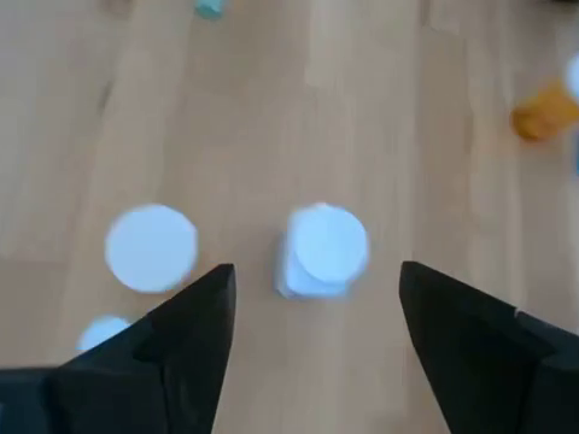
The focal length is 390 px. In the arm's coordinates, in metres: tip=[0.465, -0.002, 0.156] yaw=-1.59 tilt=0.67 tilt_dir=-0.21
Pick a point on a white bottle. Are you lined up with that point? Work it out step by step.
White bottle: at (323, 259)
Going straight down, the gripper lands at: (267, 312)
Offset right in the image ≈ 0.020 m
Offset up in the image ≈ 0.021 m
Image right, in the arm's axes = (cos(yaw), sin(yaw)) = (cos(-1.59), sin(-1.59)) = (-0.019, -1.000)
Image up, in the arm's axes = (-sin(yaw), cos(yaw)) = (1.000, -0.019)
Move = offset right * image right + offset up * image up = 0.020 * (-0.019, -1.000) + 0.021 * (1.000, -0.019) = (0.021, -0.020) m
New position = tip + move = (0.465, -0.002) + (0.021, -0.020) = (0.486, -0.022) m
Distance to move = sqrt(0.021^2 + (-0.020)^2) = 0.029 m
Lined up (within 0.02 m)? 0.029 >= 0.02, so no
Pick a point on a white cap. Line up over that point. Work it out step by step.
White cap: at (151, 248)
Going straight down, the gripper lands at: (267, 312)
Offset right in the image ≈ -0.067 m
Offset up in the image ≈ 0.027 m
Image right, in the arm's axes = (cos(yaw), sin(yaw)) = (cos(-1.59), sin(-1.59)) = (-0.019, -1.000)
Image up, in the arm's axes = (-sin(yaw), cos(yaw)) = (1.000, -0.019)
Move = offset right * image right + offset up * image up = -0.067 * (-0.019, -1.000) + 0.027 * (1.000, -0.019) = (0.028, 0.066) m
New position = tip + move = (0.465, -0.002) + (0.028, 0.066) = (0.493, 0.064) m
Distance to move = sqrt(0.028^2 + 0.066^2) = 0.072 m
Lined up before the move (within 0.02 m)? 0.072 >= 0.02, so no
